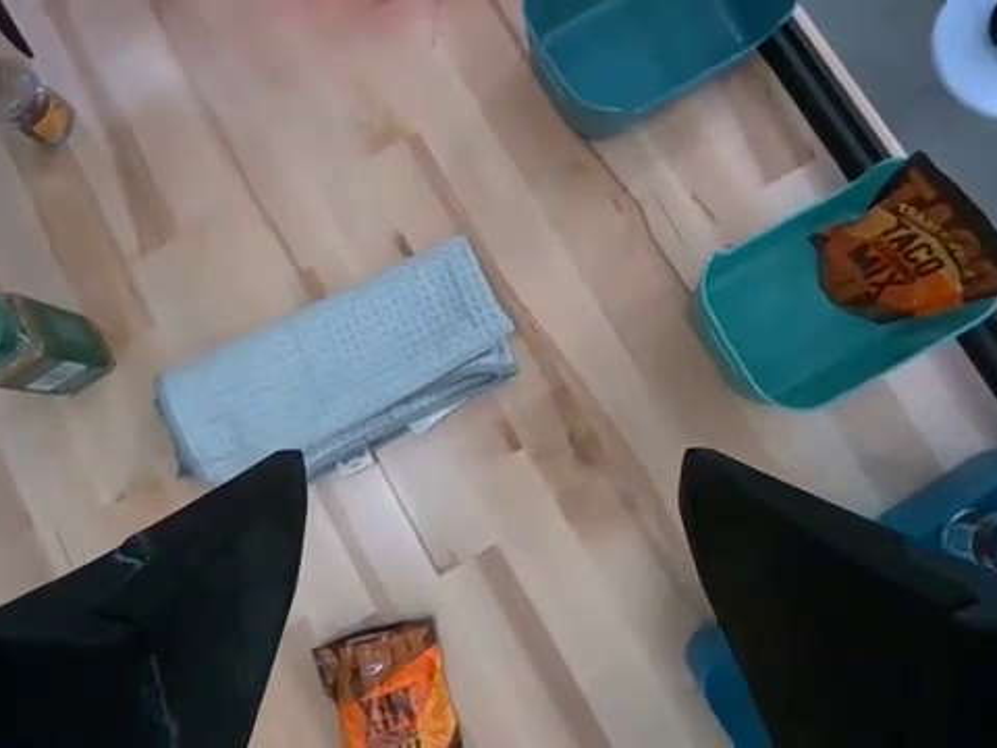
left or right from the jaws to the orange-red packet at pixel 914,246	right
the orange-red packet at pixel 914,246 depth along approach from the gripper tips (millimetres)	259
